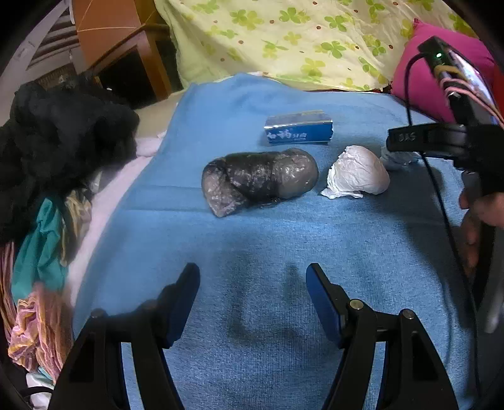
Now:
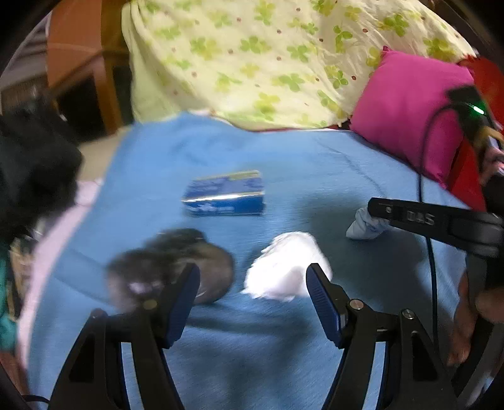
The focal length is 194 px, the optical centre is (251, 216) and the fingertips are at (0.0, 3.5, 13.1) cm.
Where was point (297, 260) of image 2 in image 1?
[364, 164]
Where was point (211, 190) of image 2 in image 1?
[287, 120]
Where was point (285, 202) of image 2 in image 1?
[345, 137]
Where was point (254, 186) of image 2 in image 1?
[324, 118]
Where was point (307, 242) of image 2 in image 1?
[369, 153]
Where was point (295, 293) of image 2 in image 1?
[365, 191]
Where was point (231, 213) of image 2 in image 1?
[303, 140]
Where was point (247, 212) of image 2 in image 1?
[317, 140]
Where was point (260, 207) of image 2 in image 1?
[329, 134]
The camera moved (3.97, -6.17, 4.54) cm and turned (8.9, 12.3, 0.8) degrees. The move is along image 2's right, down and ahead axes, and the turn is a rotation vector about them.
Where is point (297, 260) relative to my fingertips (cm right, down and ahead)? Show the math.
Match in image 1: (364, 164)
Lens distortion: too large to triangulate
Depth by eye ≈ 14.1 cm
Right of the camera ≈ 3.5 cm
Down from the camera ≈ 3.3 cm
Offset = (right, down, depth) - fingertips = (3.5, 3.3, 14.1) - (0.0, 3.5, 13.1) = (3.5, -0.2, 1.0) cm
If I closed now, would that point be between the fingertips? maybe
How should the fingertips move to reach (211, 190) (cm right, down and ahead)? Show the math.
Match in image 1: (287, 120)
Lens distortion: too large to triangulate
Depth by eye ≈ 21.3 cm
Right of the camera ≈ -4.5 cm
Down from the camera ≈ -3.0 cm
Offset = (right, down, depth) - fingertips = (-4.5, -3.0, 21.3) - (0.0, 3.5, 13.1) = (-4.5, -6.5, 8.2) cm
If I closed now, would that point be between the fingertips? no
